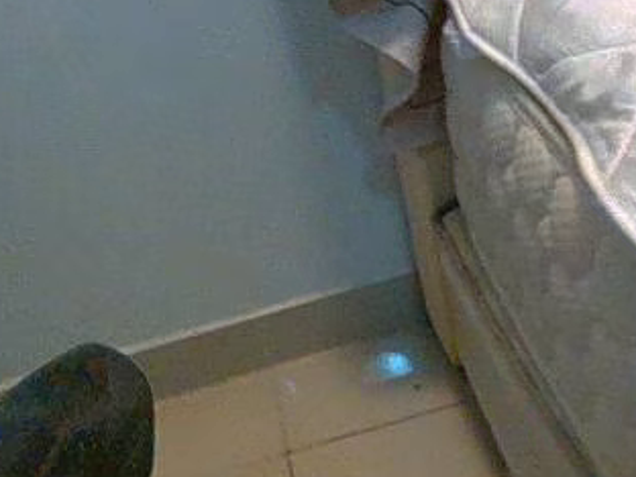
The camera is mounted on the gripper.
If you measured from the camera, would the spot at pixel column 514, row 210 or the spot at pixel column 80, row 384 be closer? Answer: the spot at pixel column 80, row 384
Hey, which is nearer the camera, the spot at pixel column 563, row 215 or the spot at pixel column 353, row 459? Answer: the spot at pixel column 563, row 215
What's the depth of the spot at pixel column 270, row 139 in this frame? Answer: 1017 millimeters
